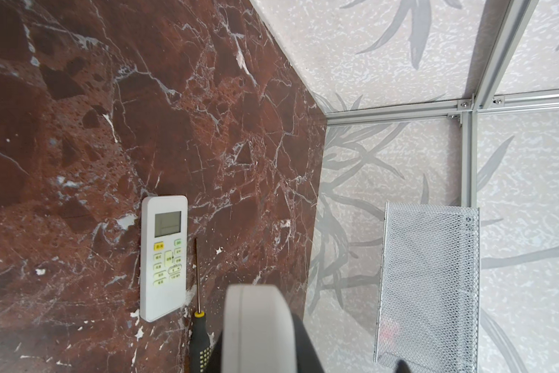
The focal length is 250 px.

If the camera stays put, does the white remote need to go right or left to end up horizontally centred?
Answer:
right
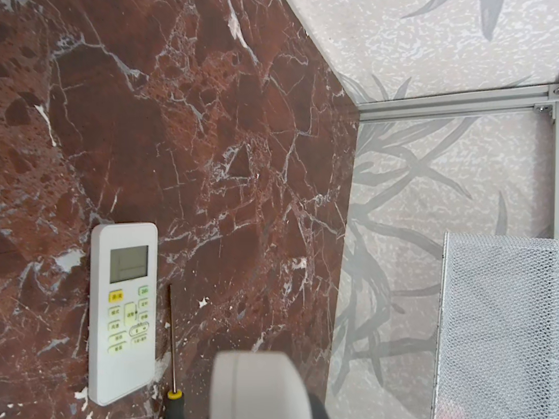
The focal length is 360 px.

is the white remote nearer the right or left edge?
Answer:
left
